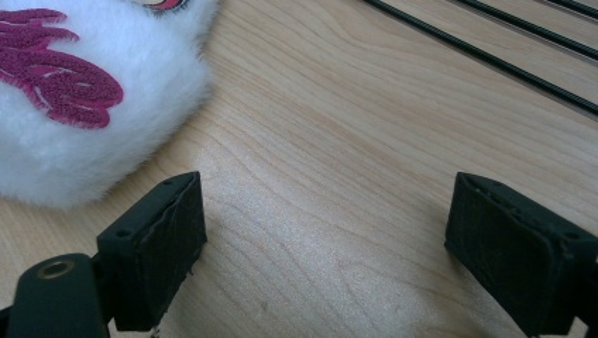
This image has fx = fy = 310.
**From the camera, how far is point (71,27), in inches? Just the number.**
5.2

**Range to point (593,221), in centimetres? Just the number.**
10.3

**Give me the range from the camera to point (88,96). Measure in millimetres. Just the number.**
113

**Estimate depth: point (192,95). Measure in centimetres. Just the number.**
12.9

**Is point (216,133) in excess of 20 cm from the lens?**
nope

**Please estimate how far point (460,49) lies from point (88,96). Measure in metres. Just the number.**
0.160

